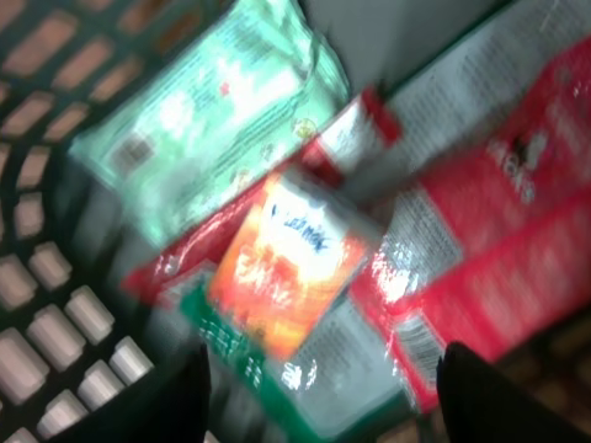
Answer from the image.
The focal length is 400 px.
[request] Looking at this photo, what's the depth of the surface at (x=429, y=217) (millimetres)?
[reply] 170
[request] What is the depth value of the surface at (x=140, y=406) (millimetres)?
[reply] 66
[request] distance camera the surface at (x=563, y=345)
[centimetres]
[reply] 18.5
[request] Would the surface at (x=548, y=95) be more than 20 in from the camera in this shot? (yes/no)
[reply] No.
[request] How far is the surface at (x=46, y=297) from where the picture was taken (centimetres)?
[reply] 19.6
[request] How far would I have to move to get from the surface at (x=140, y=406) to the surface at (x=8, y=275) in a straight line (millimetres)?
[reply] 159
